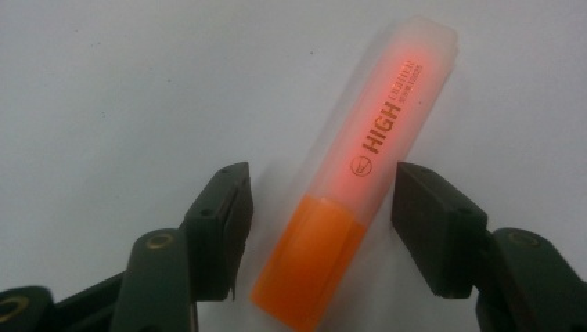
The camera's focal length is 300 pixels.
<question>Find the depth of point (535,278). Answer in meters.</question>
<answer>About 0.053m.</answer>
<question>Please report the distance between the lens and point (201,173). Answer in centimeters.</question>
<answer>About 11.9cm.</answer>
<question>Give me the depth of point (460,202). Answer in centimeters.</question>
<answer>About 7.1cm.</answer>
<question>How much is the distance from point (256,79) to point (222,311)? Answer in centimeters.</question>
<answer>About 9.2cm.</answer>
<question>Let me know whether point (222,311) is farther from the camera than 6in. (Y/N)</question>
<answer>N.</answer>
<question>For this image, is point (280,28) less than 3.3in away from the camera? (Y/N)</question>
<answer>N.</answer>
